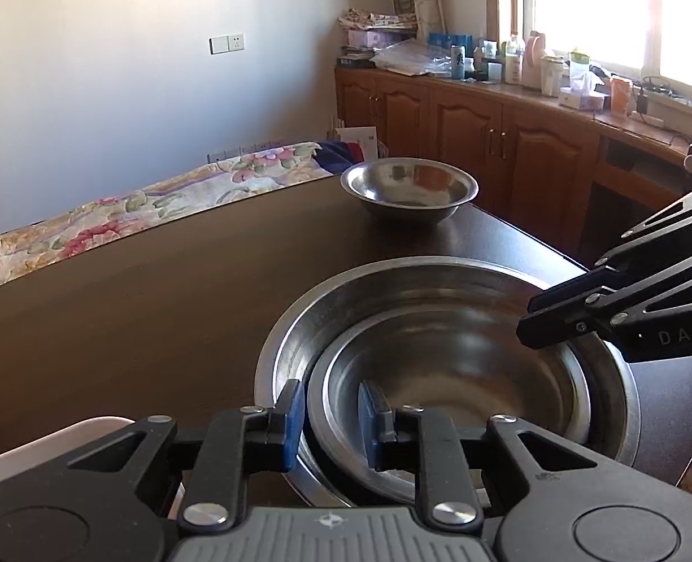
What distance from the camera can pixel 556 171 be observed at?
1.20m

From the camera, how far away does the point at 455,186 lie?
0.41 metres

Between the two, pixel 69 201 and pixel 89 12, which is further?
pixel 69 201

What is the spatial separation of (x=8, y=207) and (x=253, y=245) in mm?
1957

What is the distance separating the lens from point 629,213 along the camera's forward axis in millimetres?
1085

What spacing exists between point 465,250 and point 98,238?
3.283ft

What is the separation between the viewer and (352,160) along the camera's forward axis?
1.36 meters

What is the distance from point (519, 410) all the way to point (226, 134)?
6.915 feet

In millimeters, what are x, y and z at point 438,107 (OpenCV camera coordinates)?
(377, -702, 1576)

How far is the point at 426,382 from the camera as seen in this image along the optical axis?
8.26 inches

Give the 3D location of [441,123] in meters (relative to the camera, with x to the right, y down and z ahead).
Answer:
(0.389, -0.640, 1.597)

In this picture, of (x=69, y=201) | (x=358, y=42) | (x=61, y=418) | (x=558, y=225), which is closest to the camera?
(x=61, y=418)

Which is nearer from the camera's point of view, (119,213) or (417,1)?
(119,213)

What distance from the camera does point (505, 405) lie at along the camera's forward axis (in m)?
0.20

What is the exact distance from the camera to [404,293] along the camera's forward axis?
216 millimetres

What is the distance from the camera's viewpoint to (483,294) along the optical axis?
0.22 metres

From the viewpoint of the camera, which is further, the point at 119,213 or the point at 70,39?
the point at 70,39

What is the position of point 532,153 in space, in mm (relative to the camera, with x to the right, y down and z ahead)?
(623, -426, 1264)

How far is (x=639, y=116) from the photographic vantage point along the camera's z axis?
1091mm

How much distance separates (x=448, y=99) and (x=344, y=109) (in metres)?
0.82

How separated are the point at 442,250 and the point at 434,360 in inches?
6.69

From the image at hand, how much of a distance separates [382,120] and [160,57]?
1.12m

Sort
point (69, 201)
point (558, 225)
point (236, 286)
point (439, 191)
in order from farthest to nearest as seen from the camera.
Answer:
point (69, 201)
point (558, 225)
point (439, 191)
point (236, 286)
